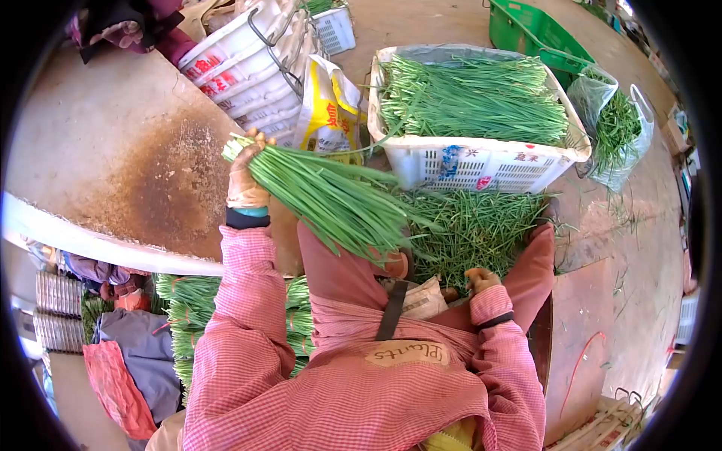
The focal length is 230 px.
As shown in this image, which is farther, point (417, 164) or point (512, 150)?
point (417, 164)

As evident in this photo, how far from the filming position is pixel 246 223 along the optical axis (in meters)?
0.311

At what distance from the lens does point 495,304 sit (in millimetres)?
353

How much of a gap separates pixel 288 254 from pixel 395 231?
0.437m

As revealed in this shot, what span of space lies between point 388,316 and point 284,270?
0.393 meters

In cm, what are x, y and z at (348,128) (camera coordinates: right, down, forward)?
(-2.6, -42.2, 91.5)

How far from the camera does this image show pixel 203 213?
1.304 ft

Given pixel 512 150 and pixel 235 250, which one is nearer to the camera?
pixel 235 250

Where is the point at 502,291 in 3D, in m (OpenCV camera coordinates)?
(0.287, 0.123, 0.367)

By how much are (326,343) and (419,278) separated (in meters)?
0.439

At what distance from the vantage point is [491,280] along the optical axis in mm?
403

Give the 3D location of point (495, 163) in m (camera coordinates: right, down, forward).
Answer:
(0.397, -0.181, 0.542)

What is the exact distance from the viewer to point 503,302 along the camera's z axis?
0.350 meters

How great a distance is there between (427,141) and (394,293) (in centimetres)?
36.1

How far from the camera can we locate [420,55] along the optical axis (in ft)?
2.065

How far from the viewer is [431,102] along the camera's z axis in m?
0.541

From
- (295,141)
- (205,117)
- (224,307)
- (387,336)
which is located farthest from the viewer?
(295,141)

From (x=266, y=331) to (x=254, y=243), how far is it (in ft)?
0.430

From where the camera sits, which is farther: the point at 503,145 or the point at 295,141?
the point at 295,141

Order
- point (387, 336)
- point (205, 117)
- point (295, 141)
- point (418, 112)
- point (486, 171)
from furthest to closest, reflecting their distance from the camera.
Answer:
point (295, 141), point (486, 171), point (418, 112), point (205, 117), point (387, 336)

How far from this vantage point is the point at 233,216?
0.985ft

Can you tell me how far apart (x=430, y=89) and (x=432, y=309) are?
60.2cm

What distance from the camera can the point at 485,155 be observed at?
0.515 m
